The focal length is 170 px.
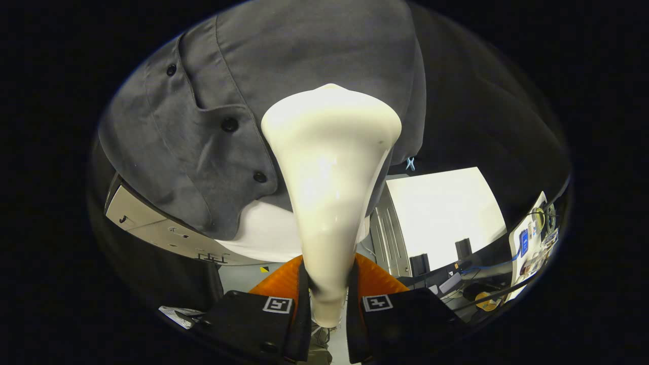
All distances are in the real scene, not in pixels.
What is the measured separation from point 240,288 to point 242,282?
0.084 metres

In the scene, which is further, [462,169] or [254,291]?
[462,169]

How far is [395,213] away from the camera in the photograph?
51.8 cm

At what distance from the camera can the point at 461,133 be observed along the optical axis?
2.212 feet

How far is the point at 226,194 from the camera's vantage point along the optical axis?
19.5 cm

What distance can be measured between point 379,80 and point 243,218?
0.921ft

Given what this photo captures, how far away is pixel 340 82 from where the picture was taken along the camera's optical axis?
4.03 inches

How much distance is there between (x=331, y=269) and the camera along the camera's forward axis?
0.100 m

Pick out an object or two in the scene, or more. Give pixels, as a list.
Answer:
- grey shirt [284,66]

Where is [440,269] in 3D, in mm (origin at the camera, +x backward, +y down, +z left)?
(-552, 428, -518)

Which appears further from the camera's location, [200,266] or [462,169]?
[200,266]

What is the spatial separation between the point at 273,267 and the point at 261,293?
4.249 feet

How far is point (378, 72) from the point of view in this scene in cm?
9.3

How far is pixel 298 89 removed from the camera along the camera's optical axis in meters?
0.105

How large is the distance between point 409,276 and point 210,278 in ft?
4.927

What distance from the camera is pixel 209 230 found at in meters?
0.247

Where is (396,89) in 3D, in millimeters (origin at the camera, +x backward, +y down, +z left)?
(-107, -95, -56)

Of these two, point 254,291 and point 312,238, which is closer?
point 254,291
